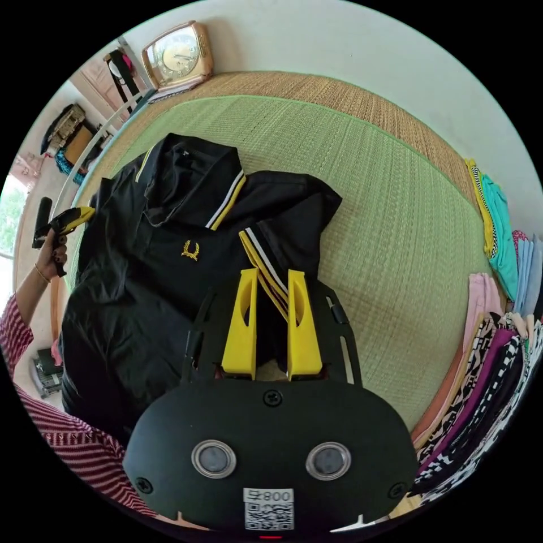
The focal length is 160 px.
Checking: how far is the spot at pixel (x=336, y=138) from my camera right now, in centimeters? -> 18.4 centimeters.
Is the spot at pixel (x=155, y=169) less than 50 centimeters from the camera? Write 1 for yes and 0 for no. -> 1
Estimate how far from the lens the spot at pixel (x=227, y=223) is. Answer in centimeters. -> 18.5 centimeters.
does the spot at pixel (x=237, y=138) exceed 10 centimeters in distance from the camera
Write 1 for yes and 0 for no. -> 1
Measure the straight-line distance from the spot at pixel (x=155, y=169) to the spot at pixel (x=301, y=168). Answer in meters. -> 0.262 meters.
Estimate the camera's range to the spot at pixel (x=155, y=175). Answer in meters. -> 0.202 meters.
